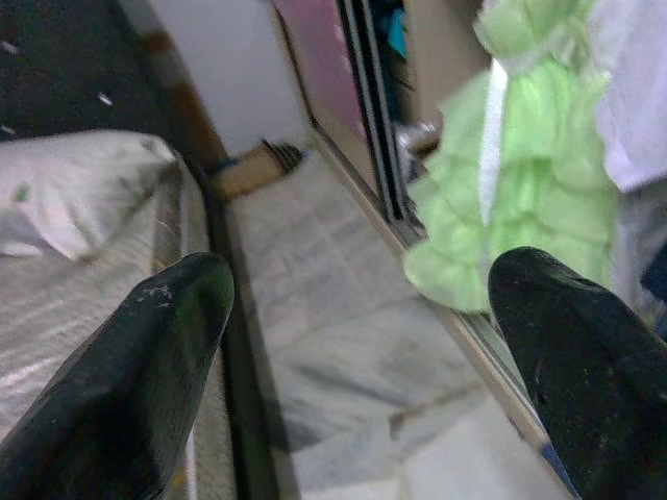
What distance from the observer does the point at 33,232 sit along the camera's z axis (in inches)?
34.89

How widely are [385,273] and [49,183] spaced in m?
0.798

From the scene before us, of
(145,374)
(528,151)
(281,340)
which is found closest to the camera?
(145,374)

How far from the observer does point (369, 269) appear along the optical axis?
1161 mm

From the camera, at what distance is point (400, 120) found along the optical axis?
105.9cm

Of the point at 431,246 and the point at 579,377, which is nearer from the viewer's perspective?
the point at 579,377

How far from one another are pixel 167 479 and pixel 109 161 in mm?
1013

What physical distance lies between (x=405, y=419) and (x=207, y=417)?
38.7cm

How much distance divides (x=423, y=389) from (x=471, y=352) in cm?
12.4

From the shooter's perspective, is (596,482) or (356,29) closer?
(596,482)

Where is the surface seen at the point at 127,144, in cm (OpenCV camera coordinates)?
(-47.8, -24.9, 97.7)

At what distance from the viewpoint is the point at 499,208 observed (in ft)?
2.202

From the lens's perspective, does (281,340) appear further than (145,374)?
Yes

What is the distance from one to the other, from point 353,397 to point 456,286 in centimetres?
32.5

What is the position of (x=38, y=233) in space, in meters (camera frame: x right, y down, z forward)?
(-0.619, -0.038, 0.883)

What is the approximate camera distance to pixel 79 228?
85.5 centimetres

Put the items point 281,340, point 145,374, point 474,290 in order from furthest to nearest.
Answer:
point 281,340
point 474,290
point 145,374

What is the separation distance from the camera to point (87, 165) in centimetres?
91.8

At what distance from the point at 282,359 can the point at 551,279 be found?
38.50 inches

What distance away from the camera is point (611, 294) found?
72mm

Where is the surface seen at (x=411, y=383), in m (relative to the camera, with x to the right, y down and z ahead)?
(0.160, 0.276, 0.887)

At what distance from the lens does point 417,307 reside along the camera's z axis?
102.1cm

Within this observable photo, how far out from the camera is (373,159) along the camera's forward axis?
1.067 metres
